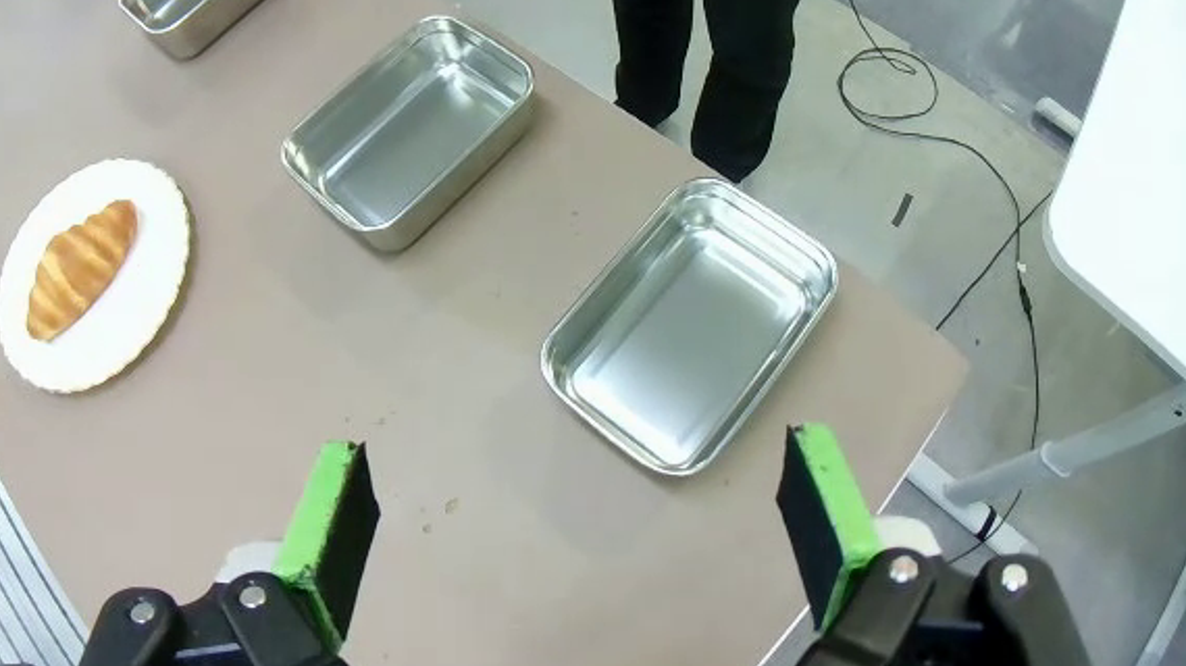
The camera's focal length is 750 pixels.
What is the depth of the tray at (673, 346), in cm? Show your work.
Actual size ≈ 18.4 cm
Edges: (603, 431), (778, 217)
Size in the image = √((778 - 603)² + (431 - 217)²) = 276 px
Distance from the camera = focal length × actual size / size in the image = 750 × 18.4 / 276 = 50.0 cm
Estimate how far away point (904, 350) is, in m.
0.487
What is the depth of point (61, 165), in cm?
65.6
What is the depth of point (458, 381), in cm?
51.7
